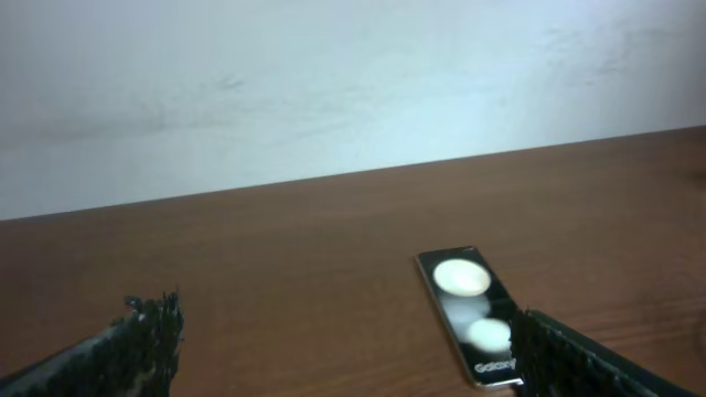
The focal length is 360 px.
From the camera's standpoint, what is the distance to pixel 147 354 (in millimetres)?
84

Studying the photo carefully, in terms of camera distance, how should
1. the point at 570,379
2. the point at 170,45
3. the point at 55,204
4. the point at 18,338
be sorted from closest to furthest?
1. the point at 570,379
2. the point at 18,338
3. the point at 170,45
4. the point at 55,204

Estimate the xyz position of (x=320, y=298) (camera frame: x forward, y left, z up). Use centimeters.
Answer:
(37.0, 3.5, -10.2)

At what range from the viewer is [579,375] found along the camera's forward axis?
71 mm

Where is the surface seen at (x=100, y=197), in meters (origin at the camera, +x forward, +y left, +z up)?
(0.576, 0.410, 0.003)

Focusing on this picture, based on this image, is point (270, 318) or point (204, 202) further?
point (204, 202)

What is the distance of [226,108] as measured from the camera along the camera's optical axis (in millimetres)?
548

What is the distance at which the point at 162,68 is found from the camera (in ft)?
1.668

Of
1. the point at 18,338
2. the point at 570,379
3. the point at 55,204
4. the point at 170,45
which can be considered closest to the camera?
the point at 570,379

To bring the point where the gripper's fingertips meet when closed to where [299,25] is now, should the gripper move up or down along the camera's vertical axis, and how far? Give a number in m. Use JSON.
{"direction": "up", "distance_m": 0.284}

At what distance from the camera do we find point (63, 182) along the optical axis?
554mm

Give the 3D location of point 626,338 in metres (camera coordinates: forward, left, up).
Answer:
(0.303, -0.232, -0.118)

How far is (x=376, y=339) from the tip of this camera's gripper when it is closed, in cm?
24.4

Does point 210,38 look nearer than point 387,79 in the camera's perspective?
Yes

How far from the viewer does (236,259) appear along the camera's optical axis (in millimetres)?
437

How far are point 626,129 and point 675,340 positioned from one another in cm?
54.7

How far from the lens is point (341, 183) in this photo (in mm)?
601

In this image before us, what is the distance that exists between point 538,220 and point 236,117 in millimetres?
461

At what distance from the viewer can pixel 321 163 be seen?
619 millimetres

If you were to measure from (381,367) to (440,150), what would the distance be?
441mm

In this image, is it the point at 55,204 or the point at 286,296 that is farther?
the point at 55,204

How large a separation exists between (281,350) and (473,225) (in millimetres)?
285

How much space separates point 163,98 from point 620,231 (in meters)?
0.643

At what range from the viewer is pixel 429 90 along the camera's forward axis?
23.41 inches

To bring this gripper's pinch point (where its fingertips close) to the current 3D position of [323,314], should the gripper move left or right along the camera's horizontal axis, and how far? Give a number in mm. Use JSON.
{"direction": "left", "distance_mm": 29}

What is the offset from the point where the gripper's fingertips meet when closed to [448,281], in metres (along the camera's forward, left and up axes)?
(0.272, -0.098, -0.051)

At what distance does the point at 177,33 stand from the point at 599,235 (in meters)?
0.611
